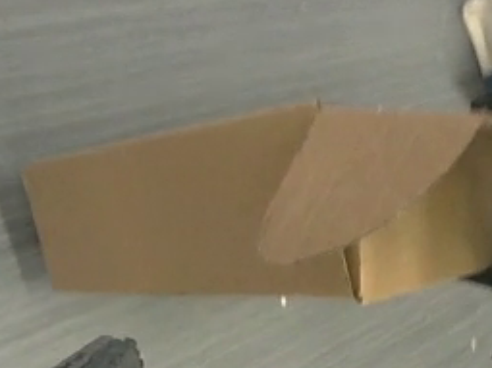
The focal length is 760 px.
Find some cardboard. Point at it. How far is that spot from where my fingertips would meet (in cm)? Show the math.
Where the fingertips would meet: at (314, 355), depth ≈ 14.9 cm
Cardboard: at (305, 199), depth ≈ 22.2 cm
Forward = object depth - fingertip depth = 22.2 - 14.9 = 7.3 cm
Right of the fingertips ≈ -0.4 cm
Down from the fingertips ≈ -3.7 cm
Distance = √(forward² + right² + down²) = √(7.3² + (-0.4)² + (-3.7)²) = 8.2 cm
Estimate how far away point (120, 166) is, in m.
0.301
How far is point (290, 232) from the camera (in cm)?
21.9
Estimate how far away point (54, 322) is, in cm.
37.5
